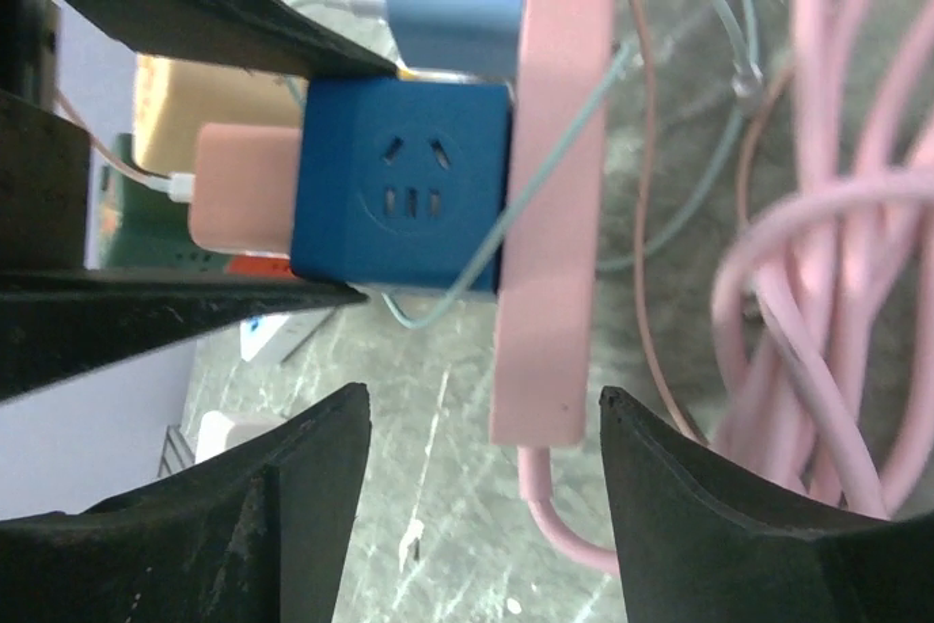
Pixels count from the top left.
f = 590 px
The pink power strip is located 10.4 centimeters from the end effector's fingertips.
